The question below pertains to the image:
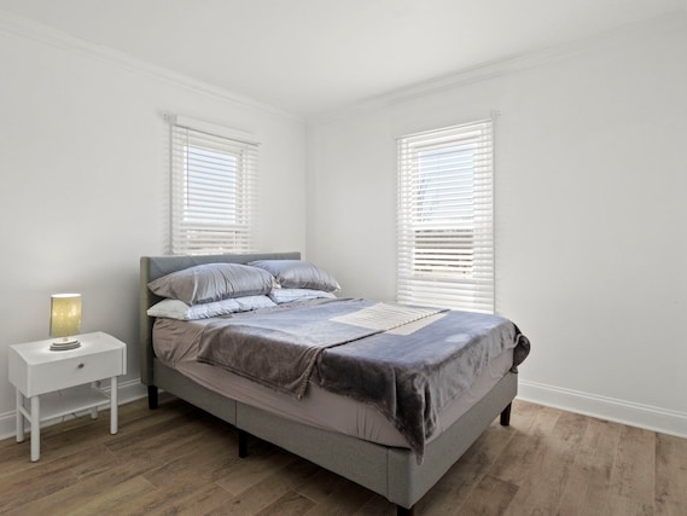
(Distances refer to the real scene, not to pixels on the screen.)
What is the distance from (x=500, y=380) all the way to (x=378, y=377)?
1.20m

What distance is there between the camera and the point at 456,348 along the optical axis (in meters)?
1.97

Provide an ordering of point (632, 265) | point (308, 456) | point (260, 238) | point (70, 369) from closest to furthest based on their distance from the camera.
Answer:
point (308, 456) < point (70, 369) < point (632, 265) < point (260, 238)

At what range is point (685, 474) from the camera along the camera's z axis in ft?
7.15

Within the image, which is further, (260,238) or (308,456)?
(260,238)

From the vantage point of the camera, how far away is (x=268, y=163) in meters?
4.25

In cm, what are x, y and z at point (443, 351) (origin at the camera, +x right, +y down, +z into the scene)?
(47, 44, 191)

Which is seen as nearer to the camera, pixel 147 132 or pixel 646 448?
pixel 646 448

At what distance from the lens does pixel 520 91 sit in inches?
126

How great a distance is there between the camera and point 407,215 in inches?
152

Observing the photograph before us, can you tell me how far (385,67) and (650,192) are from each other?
2.10m

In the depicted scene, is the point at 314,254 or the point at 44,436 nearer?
the point at 44,436

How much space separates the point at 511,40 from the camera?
288cm

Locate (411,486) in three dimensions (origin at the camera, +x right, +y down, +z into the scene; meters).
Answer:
(0.27, 0.91, 1.62)

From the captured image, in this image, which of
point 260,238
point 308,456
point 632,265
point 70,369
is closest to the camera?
point 308,456

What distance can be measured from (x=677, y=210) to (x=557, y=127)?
961mm

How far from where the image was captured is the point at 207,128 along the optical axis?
3605 millimetres

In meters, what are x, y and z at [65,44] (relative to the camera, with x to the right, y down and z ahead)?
(-1.92, -1.48, 2.76)

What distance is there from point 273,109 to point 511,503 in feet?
12.7

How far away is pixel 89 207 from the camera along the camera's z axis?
2.91m

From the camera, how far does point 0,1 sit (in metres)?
2.37

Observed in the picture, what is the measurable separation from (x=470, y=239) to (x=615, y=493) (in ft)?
6.51

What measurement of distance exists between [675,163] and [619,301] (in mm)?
948
